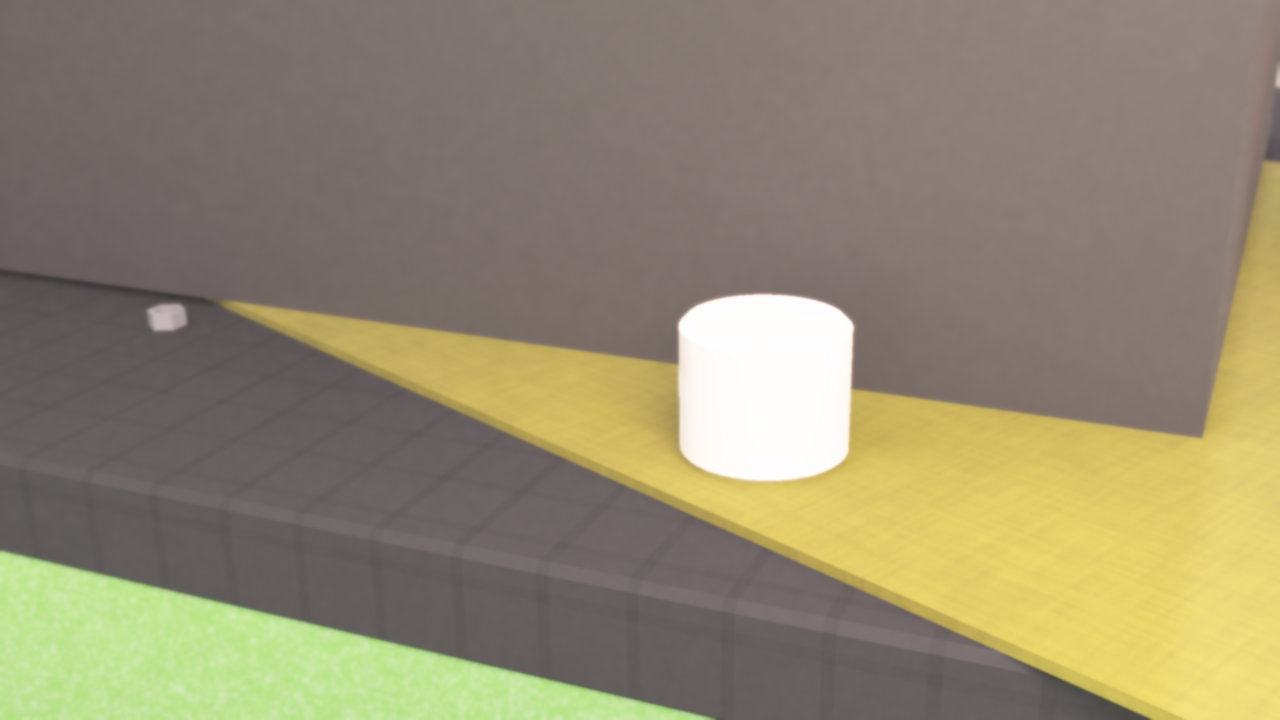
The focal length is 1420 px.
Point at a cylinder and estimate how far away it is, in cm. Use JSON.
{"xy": [765, 388], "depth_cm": 29.9}
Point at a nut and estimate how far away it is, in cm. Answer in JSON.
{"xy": [166, 317], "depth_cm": 41.9}
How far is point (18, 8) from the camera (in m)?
0.437
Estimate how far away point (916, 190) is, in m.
0.336
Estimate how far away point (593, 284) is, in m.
0.382
